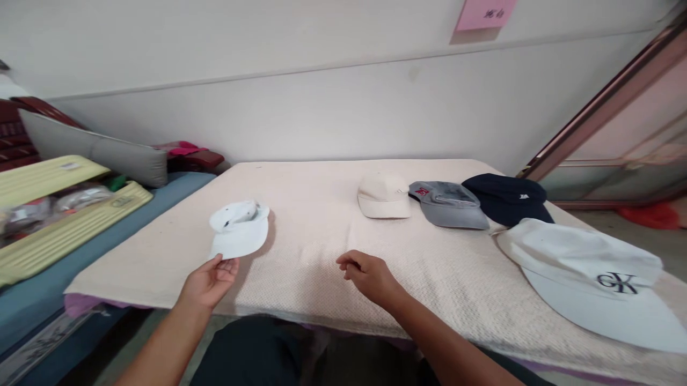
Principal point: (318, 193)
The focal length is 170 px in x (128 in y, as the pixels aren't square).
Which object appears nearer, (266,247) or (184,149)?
(266,247)

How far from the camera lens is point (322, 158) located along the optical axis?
3.080 ft

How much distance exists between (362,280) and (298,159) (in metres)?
0.858

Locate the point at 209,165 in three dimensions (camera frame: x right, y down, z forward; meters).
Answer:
(-0.600, -0.208, 0.934)

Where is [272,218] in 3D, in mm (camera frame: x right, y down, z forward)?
(-157, 110, 570)

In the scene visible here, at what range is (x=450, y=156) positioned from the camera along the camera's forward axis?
859mm

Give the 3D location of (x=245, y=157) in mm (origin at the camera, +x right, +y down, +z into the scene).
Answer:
(-430, -285, 1000)

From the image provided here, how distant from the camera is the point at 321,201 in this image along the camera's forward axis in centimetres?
63.6

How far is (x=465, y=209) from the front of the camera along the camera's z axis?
47.4 centimetres

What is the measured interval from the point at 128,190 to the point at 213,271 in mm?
661

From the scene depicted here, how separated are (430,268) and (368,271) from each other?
0.211 m

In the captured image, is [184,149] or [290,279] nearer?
[290,279]

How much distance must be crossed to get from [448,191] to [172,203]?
3.555 feet

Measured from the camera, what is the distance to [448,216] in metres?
0.472

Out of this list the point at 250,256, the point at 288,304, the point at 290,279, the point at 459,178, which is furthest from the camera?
the point at 459,178

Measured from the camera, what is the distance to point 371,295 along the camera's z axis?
0.251 metres

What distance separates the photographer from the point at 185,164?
92.9cm

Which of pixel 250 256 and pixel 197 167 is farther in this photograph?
pixel 197 167

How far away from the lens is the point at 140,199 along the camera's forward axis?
2.304 feet

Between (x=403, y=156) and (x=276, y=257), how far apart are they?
84.0 centimetres

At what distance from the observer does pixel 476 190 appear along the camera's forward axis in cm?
54.8

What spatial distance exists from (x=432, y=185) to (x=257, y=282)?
674 mm

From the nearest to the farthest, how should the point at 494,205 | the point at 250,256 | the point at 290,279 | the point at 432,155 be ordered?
the point at 290,279, the point at 250,256, the point at 494,205, the point at 432,155
